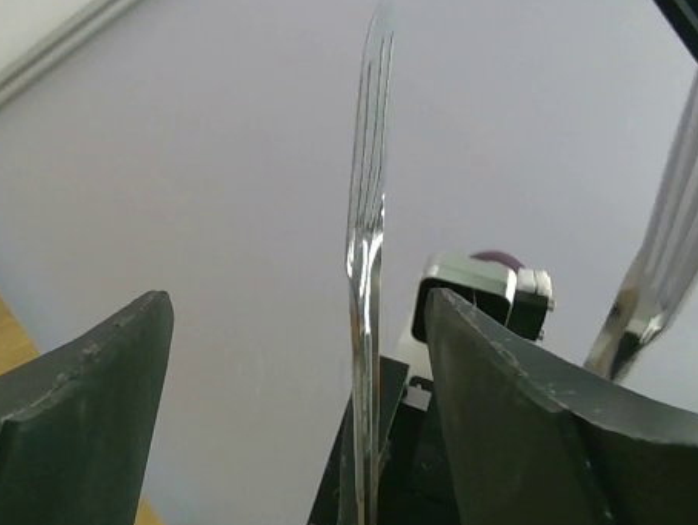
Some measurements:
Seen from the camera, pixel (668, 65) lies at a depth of 82.6 cm.
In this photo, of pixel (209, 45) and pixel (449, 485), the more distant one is pixel (209, 45).
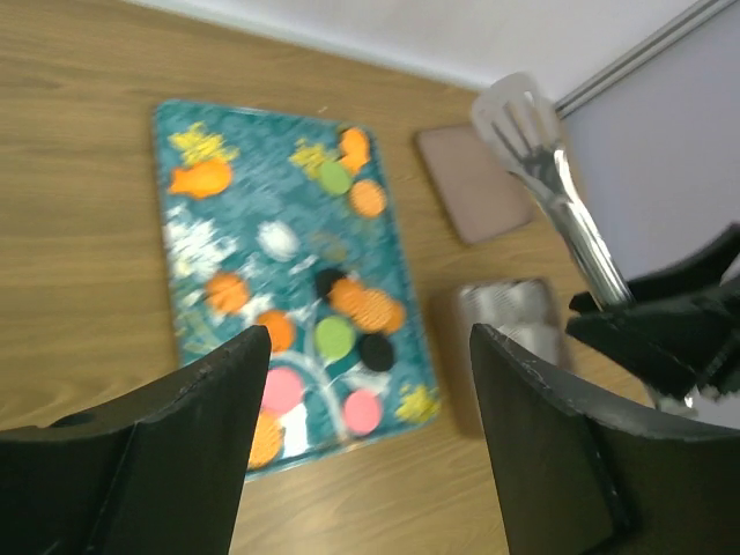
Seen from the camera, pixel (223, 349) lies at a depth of 11.7 cm.
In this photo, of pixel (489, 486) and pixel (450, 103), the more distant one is pixel (450, 103).
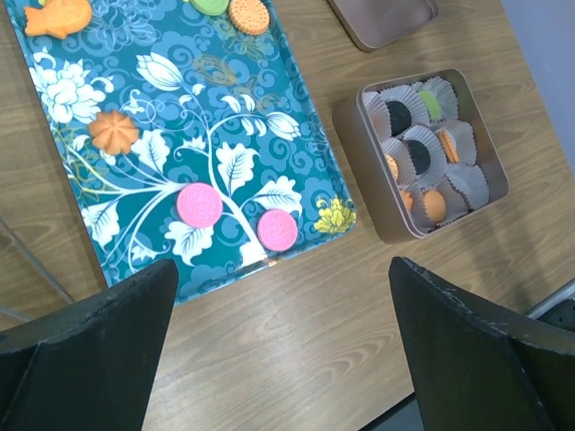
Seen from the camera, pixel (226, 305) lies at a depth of 37.6 cm.
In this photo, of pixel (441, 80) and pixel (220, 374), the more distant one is pixel (441, 80).
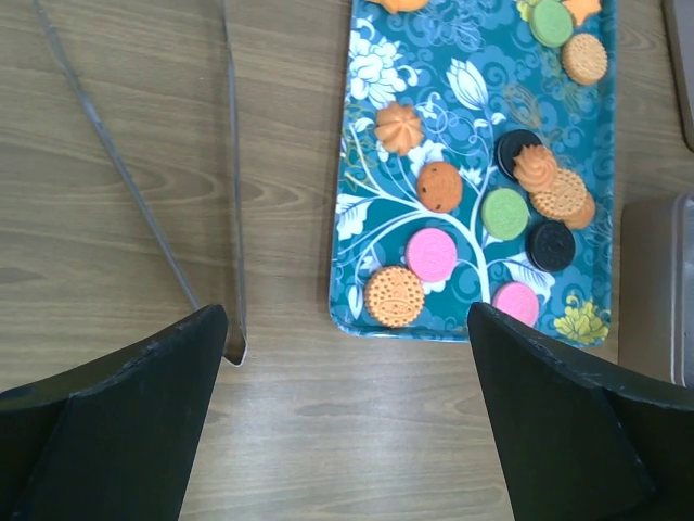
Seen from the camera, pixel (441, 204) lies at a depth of 35.4 cm.
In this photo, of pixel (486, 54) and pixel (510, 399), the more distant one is pixel (486, 54).
